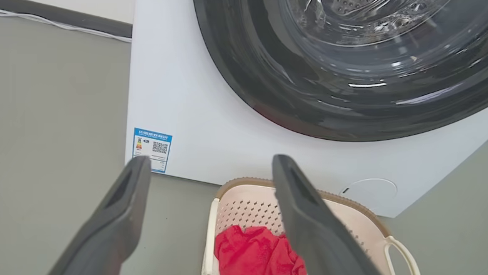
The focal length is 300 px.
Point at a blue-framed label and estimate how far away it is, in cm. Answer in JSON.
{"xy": [151, 141], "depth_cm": 53.7}
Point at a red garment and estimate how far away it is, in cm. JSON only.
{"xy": [263, 270], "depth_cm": 48.1}
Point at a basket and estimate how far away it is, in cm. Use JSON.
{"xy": [243, 204], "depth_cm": 50.3}
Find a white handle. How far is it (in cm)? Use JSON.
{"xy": [393, 242], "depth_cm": 45.0}
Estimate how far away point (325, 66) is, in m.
0.423
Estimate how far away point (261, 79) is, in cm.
41.6
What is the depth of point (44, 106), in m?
0.676
